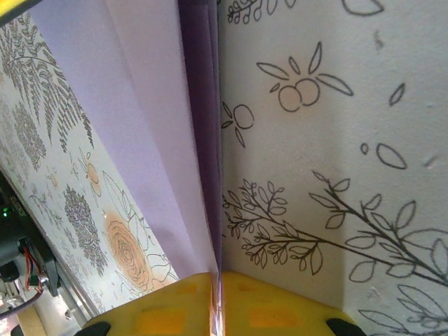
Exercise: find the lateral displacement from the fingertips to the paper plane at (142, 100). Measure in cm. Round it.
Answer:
2 to the left
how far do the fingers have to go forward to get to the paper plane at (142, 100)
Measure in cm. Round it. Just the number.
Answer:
2
